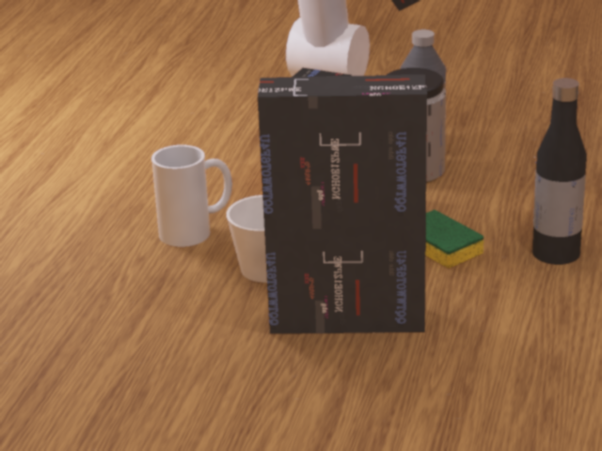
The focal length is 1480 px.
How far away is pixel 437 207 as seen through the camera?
1972mm

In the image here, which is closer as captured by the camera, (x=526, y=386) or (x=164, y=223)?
(x=526, y=386)

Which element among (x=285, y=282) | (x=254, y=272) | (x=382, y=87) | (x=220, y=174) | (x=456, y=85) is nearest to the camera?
(x=382, y=87)

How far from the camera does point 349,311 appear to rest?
5.566 ft

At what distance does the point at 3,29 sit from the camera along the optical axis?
259.9 centimetres

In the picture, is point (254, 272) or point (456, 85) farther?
point (456, 85)

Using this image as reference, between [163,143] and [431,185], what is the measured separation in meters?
0.413

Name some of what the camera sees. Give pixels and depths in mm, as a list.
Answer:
- mug (185, 194): 1867 mm
- sponge (451, 240): 1841 mm

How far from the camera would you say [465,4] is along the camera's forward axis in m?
2.631

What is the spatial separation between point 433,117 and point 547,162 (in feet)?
0.830

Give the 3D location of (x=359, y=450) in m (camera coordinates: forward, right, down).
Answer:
(1.520, 0.060, 0.231)

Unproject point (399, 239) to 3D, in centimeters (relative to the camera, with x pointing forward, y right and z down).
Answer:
(164.8, 10.9, 1.5)

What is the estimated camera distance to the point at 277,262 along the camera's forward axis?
5.473 ft

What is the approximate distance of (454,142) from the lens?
214.3 centimetres

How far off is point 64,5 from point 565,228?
4.050ft

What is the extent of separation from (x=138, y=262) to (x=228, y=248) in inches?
4.54

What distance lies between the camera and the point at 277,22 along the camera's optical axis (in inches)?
101.81

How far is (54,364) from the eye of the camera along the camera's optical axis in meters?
1.677
